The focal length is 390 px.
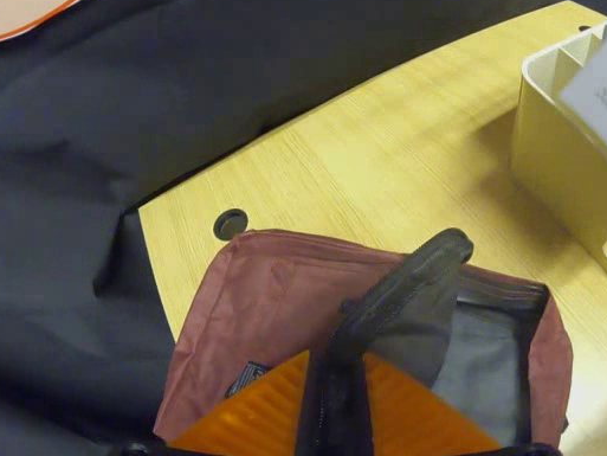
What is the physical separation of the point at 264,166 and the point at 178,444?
1.672ft

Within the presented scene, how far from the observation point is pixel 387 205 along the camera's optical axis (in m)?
0.48

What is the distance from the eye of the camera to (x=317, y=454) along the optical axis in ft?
0.27

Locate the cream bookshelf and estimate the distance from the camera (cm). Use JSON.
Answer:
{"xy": [576, 165], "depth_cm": 29.8}

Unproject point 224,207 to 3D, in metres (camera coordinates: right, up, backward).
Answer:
(-0.116, 0.033, -0.545)

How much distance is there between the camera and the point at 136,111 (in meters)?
0.41

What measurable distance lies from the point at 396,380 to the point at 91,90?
0.43 metres

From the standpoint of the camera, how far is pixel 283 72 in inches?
18.63

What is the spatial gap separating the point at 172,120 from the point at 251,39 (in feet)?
0.51

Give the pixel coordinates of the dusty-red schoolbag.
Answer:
(270, 307)

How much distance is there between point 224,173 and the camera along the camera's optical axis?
0.57 m

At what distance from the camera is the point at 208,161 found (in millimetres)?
571

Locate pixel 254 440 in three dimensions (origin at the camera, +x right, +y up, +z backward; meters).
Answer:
(-0.014, -0.064, -0.086)

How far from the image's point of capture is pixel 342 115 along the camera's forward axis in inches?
22.32

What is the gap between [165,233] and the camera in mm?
550

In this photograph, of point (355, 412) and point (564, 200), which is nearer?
point (355, 412)

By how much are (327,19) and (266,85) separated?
0.432ft

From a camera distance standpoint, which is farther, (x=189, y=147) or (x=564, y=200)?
(x=189, y=147)
